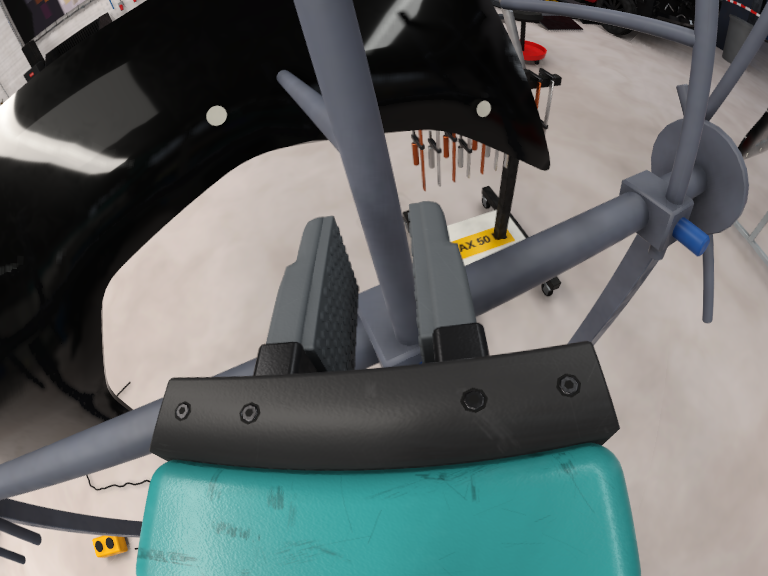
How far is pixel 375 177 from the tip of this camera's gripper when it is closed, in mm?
33

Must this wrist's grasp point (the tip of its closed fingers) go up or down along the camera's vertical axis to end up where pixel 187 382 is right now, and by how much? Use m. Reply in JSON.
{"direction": "down", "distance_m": 0.035}

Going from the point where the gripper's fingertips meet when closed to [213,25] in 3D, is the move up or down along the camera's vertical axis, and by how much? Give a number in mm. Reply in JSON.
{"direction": "up", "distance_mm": 259}

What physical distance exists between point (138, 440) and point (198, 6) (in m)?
0.42

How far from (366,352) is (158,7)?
16.61 inches

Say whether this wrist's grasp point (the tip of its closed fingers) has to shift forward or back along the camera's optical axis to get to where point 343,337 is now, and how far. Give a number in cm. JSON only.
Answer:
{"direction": "back", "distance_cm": 1.9}

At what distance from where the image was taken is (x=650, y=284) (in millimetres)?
1347

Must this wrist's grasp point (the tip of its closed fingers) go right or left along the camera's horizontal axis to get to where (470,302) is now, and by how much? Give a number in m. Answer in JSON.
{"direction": "right", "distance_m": 0.021}

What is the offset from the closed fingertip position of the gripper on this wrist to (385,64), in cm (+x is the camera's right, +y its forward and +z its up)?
(0.3, 22.1, 23.3)

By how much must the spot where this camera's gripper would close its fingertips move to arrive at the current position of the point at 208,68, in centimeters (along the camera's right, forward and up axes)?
(-18.0, 16.8, 21.3)

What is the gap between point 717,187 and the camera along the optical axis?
0.960 feet

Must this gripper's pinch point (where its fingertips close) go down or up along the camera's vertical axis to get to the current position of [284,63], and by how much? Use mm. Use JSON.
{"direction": "up", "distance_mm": 220}

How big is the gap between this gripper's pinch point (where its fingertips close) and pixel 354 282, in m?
0.02

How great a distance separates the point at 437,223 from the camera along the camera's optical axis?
10.5cm

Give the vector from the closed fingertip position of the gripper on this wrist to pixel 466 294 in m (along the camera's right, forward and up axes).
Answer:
(0.021, -0.045, -0.015)

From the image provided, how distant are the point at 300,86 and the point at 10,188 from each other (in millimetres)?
387

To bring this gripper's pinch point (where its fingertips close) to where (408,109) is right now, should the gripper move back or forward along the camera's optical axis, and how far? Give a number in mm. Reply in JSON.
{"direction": "forward", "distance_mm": 260}

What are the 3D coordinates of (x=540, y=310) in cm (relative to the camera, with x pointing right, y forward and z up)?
(62.5, 136.6, -9.0)

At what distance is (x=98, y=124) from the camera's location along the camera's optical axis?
0.918 ft

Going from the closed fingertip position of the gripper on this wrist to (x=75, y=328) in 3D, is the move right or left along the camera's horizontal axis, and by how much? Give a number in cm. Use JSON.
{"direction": "left", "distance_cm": 42.1}
